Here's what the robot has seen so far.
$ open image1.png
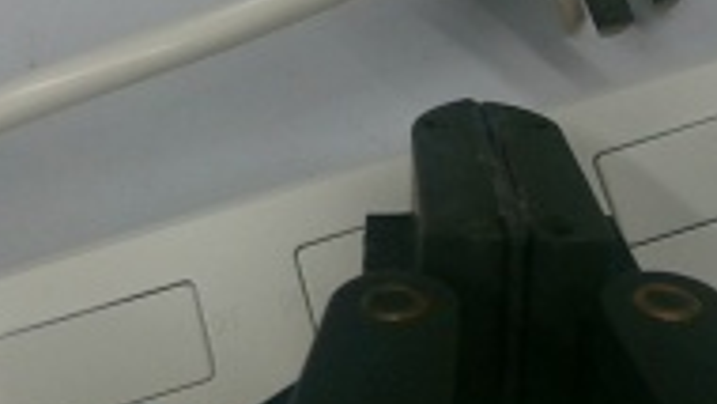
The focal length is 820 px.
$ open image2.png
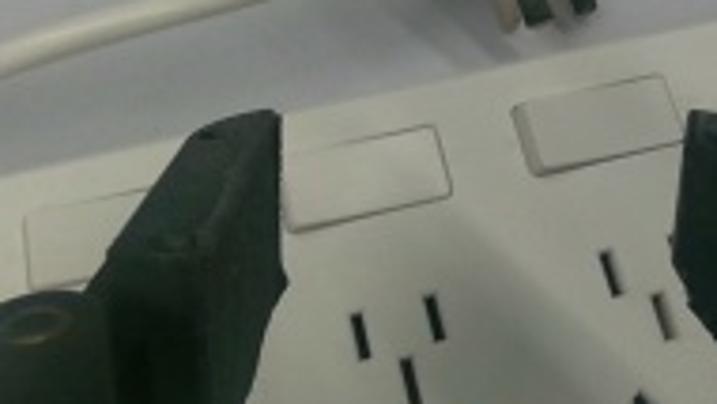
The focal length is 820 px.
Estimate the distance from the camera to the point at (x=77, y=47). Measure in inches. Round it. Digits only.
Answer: 6
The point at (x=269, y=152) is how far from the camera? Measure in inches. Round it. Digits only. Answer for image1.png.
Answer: 6
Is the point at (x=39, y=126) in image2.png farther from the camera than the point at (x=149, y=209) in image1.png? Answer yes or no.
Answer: Yes
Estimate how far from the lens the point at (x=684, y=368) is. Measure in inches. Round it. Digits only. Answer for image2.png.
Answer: 5
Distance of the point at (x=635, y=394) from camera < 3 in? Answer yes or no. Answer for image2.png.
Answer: No
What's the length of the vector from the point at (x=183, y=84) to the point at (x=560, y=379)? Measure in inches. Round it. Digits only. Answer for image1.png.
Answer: 4
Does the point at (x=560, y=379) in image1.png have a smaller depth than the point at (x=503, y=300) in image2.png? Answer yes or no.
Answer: Yes
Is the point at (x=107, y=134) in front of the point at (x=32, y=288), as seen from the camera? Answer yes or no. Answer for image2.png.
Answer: No
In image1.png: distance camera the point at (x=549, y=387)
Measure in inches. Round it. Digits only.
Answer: 3
